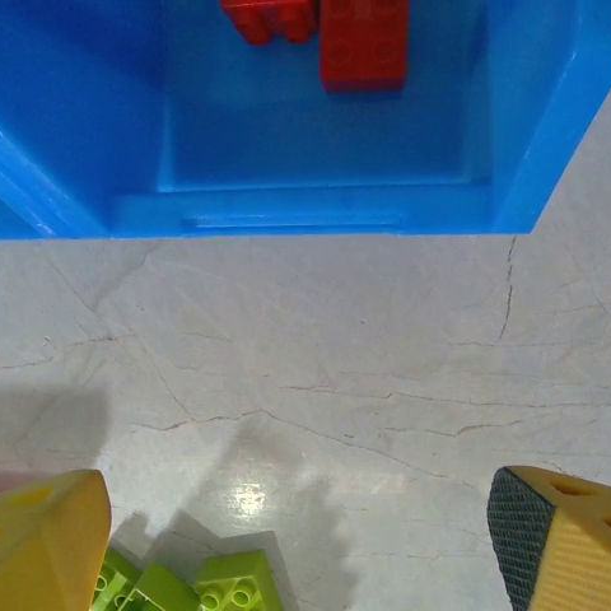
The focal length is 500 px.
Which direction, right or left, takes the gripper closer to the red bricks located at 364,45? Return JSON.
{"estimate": "right"}
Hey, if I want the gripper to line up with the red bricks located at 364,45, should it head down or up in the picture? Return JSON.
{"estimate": "up"}
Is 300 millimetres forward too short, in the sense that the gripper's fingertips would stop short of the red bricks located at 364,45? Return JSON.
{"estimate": false}
